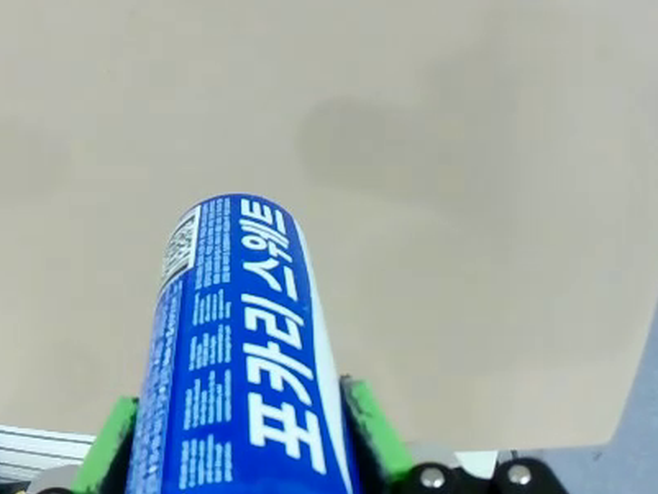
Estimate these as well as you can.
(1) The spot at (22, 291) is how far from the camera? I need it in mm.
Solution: Depth: 414 mm.
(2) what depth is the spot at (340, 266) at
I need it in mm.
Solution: Roughly 403 mm.
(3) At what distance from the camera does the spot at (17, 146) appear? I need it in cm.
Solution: Depth: 37.0 cm.
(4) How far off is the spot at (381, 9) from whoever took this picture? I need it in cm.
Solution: About 33.8 cm.
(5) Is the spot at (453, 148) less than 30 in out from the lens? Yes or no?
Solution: yes
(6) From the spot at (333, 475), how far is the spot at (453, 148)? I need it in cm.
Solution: Best guess: 29.8 cm.
